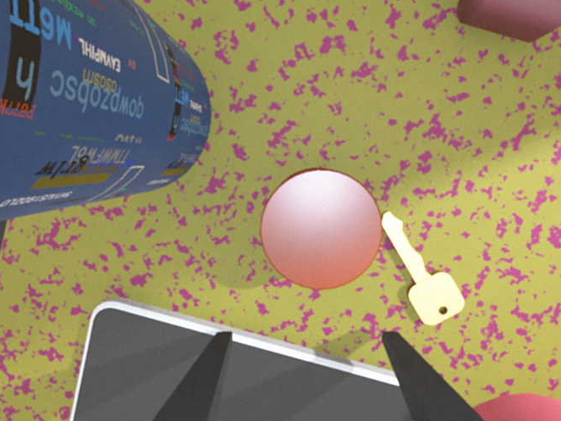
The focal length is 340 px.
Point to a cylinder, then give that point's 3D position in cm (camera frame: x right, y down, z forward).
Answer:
(321, 229), at (1.4, 0.6, 11.8)

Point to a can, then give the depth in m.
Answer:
(82, 96), 0.059 m

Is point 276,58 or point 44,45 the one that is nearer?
point 44,45

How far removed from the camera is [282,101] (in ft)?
0.462

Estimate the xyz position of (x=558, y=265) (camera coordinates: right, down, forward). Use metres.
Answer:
(0.118, 0.023, 0.143)

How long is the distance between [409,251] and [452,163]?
40 mm

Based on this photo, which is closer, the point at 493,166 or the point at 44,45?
the point at 44,45

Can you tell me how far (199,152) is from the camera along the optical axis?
0.453ft

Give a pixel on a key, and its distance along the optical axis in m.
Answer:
[425, 284], 0.144 m

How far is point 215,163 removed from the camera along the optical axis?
14.6cm

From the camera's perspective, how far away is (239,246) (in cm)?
15.0

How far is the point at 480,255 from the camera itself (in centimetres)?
14.5

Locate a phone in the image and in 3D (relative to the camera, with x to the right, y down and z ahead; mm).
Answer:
(255,386), at (-11, 76, 150)

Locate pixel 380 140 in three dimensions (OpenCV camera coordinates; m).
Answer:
(0.041, -0.029, 0.141)

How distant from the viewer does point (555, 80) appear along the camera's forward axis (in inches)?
5.25

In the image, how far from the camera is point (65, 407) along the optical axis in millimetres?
167

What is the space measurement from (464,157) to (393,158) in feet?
0.094

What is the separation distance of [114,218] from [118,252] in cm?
1.5

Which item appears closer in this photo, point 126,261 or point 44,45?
point 44,45

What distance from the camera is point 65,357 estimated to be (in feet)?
0.534

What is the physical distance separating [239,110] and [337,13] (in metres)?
0.054
